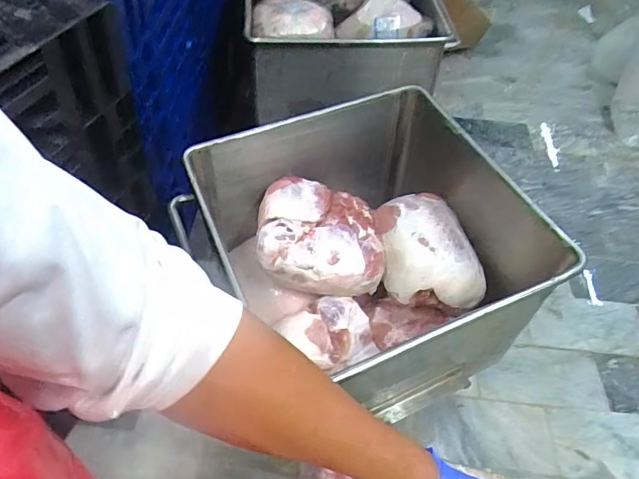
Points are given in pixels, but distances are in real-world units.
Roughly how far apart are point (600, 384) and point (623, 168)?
87.3cm

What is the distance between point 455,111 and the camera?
2060mm

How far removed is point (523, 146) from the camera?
1.932m

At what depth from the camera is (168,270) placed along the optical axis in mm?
293

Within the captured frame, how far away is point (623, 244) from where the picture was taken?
5.517 ft

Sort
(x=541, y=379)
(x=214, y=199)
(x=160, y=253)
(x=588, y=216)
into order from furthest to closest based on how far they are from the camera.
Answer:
(x=588, y=216), (x=541, y=379), (x=214, y=199), (x=160, y=253)

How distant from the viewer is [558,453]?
1.309m

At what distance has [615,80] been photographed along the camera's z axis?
1.973 meters

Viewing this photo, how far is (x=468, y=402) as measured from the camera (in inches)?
54.24

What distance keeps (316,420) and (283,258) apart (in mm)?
729

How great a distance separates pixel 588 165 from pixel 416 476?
1.811 meters

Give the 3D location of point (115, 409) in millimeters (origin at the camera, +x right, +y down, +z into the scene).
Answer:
(-119, 99, 278)

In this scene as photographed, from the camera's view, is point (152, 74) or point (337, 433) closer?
point (337, 433)

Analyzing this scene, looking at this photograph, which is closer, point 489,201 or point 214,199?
point 489,201

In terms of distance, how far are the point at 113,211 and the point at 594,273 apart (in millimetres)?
1694

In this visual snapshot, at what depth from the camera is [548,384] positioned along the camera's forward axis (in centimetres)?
140.9

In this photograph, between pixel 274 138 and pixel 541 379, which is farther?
pixel 541 379

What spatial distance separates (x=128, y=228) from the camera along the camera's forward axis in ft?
0.865

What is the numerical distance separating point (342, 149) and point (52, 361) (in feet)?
3.499

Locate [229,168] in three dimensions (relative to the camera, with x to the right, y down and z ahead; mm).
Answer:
(-220, -175, 1167)

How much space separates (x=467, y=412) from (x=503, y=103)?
132.5 cm

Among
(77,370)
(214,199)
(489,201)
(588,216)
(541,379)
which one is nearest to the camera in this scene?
(77,370)

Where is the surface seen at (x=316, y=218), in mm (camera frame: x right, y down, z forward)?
(-8, -50, 1140)
